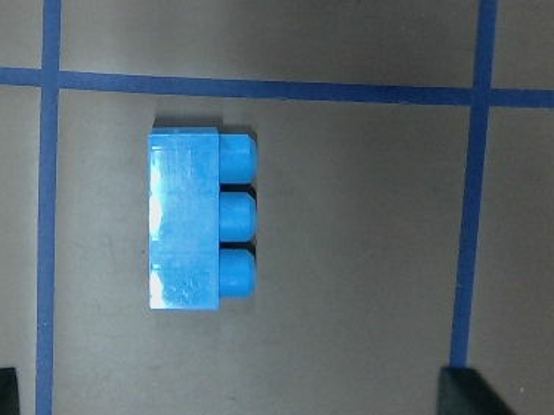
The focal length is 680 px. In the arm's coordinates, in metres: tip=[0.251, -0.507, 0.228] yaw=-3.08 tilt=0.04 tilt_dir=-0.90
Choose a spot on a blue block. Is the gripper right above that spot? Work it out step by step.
Blue block: at (197, 214)
Where the gripper would land: (215, 211)
Offset right in the picture: about -0.009 m
Offset up in the picture: about -0.001 m
Picture right, in the arm's axes = (cos(yaw), sin(yaw)) = (cos(-3.08), sin(-3.08)) = (-0.998, -0.062)
Picture up, in the arm's axes = (-sin(yaw), cos(yaw)) = (0.062, -0.998)
Move = offset right * picture right + offset up * picture up = -0.009 * (-0.998, -0.062) + (-0.001) * (0.062, -0.998) = (0.009, 0.002) m
Target = tip + move = (0.251, -0.507) + (0.009, 0.002) = (0.260, -0.505) m
Distance to move = sqrt(0.009^2 + 0.002^2) = 0.009 m
Lined up (within 0.02 m)? 0.009 < 0.02, so yes
